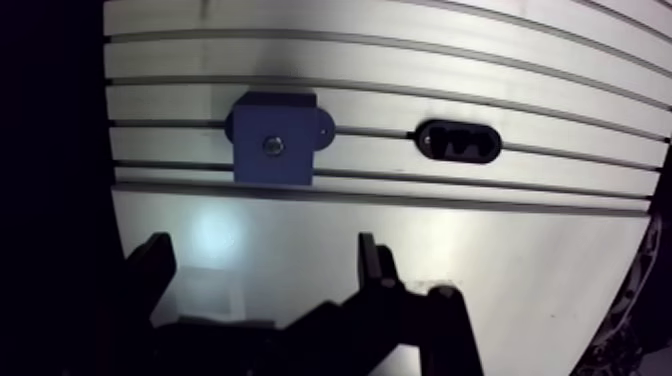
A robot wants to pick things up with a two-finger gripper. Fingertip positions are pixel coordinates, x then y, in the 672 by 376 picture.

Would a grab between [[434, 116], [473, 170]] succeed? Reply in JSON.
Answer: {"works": false, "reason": "slips"}

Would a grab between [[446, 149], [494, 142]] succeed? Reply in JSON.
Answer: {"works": false, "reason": "too_narrow"}

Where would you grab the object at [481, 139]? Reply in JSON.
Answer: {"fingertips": [[463, 181], [474, 108]]}

